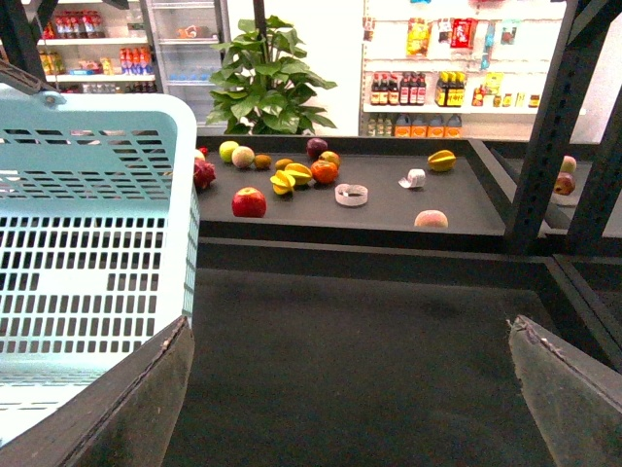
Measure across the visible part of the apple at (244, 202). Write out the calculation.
Physical size: about 9.2 cm
Endpoints: (231, 202), (265, 202)
Apparent size = 265 - 231 = 34 px
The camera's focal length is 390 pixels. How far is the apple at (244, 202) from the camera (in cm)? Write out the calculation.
Distance from the camera = focal length * physical size / apparent size = 390 * 9.2 / 34 = 105.5 cm
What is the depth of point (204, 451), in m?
0.516
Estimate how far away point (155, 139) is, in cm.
34.7
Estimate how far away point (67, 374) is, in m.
0.437
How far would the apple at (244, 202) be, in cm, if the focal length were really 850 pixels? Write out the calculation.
Distance from the camera = focal length * physical size / apparent size = 850 * 9.2 / 34 = 230.0 cm
